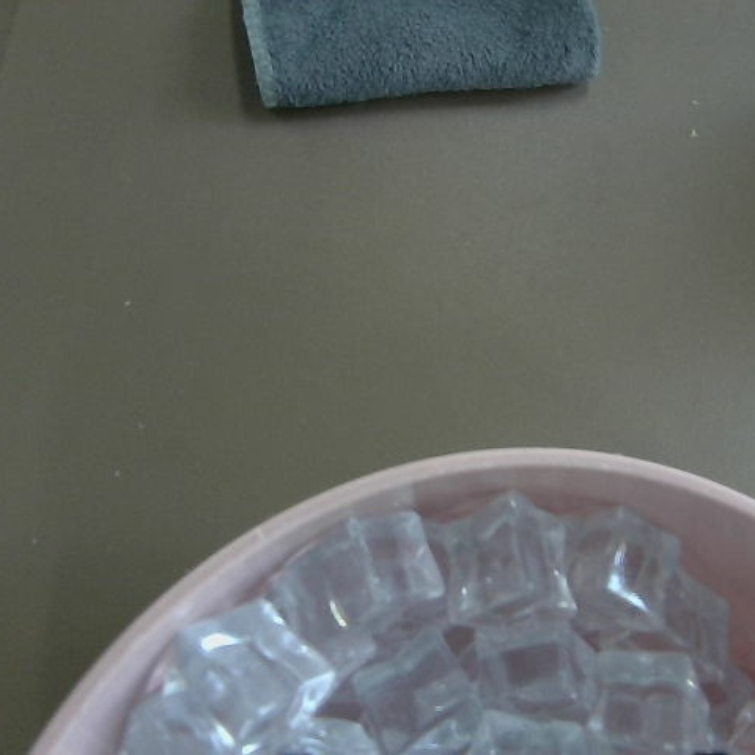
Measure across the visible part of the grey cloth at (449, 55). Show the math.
Actual size ≈ 12.3 cm
Endpoints: (247, 55), (600, 55)
Apparent size = 600 − 247 = 353 px
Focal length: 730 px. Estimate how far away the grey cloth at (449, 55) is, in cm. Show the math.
Distance from the camera = focal length × actual size / apparent size = 730 × 12.3 / 353 = 25.4 cm
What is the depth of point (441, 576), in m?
0.159
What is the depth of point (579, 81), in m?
0.272
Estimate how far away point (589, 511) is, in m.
0.162
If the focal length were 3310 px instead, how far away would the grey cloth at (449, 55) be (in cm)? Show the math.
Distance from the camera = focal length × actual size / apparent size = 3310 × 12.3 / 353 = 115.3 cm
